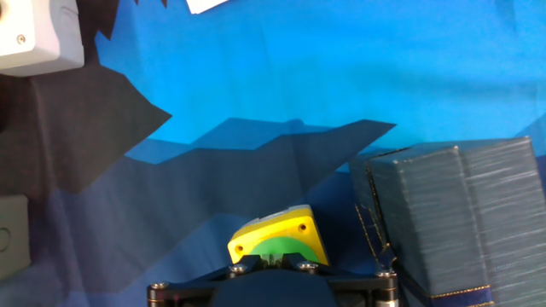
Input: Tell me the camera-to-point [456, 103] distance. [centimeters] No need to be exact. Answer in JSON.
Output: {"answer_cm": 34}
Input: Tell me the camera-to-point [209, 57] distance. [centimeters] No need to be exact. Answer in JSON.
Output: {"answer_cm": 36}
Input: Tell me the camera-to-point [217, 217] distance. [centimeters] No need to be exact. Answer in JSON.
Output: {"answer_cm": 37}
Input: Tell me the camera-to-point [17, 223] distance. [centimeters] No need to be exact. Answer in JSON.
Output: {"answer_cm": 37}
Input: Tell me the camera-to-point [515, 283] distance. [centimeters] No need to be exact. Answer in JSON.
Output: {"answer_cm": 21}
